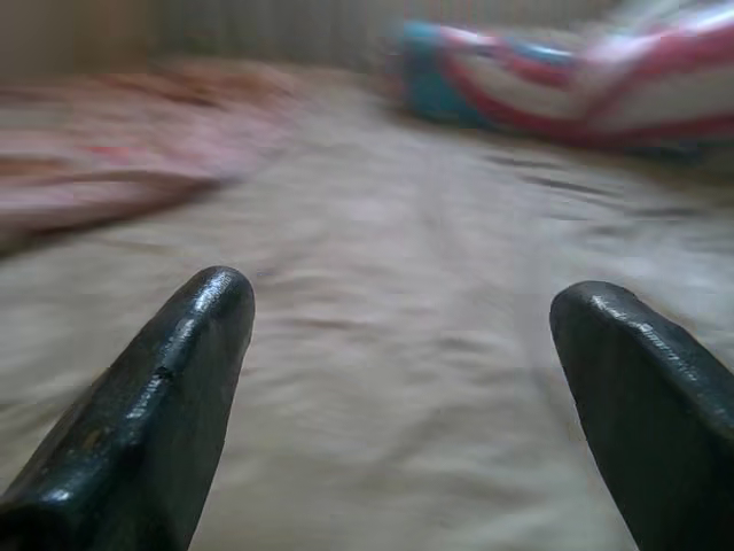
The estimated depth of point column 455, row 431 from the camera is 37 cm.
The real-world distance between point column 499, row 167 and point column 231, row 109 is approximately 58 cm.
Point column 676, row 40 appears at a camera distance of 80 cm.
Point column 231, row 109 is at a depth of 99 cm.
